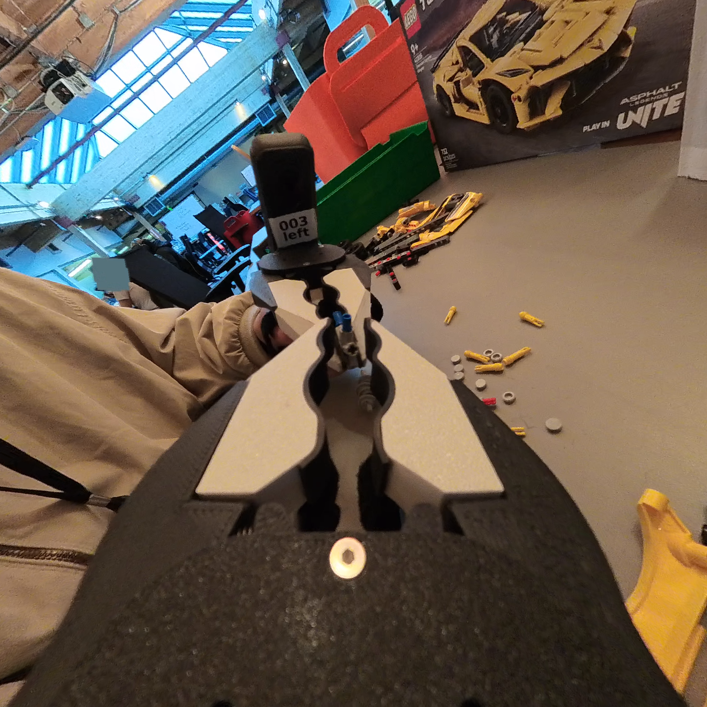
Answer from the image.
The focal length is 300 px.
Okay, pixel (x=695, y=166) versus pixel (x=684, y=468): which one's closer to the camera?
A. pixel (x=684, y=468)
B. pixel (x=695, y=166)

A

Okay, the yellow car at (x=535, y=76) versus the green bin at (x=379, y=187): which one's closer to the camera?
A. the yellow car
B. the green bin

A

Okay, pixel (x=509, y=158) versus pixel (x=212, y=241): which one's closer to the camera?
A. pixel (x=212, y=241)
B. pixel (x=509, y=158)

B

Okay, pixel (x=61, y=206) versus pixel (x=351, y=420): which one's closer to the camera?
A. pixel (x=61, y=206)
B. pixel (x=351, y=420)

B

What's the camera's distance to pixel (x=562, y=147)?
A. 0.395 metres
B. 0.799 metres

A

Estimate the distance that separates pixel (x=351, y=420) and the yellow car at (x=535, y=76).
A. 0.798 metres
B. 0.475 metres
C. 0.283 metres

B

